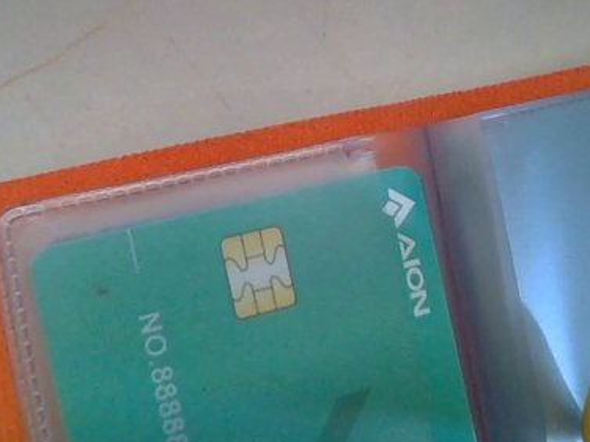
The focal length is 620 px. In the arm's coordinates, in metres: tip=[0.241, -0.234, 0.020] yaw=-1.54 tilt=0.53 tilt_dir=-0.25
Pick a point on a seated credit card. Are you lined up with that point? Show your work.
Seated credit card: pixel (258, 397)
Going straight down, the gripper lands at: (299, 403)
Error right in the picture ≈ -0.007 m
Error up in the picture ≈ 0.005 m
Picture right, in the arm's axes = (cos(yaw), sin(yaw)) = (cos(-1.54), sin(-1.54)) = (0.031, -1.000)
Picture up, in the arm's axes = (-sin(yaw), cos(yaw)) = (1.000, 0.031)
Move = error right × picture right + error up × picture up = -0.007 × (0.031, -1.000) + 0.005 × (1.000, 0.031) = (0.005, 0.007) m
New position = tip + move = (0.241, -0.234) + (0.005, 0.007) = (0.246, -0.227) m
Distance to move = √(0.005² + 0.007²) = 0.009 m
Lined up (within 0.02 m)? 0.009 < 0.02, so yes
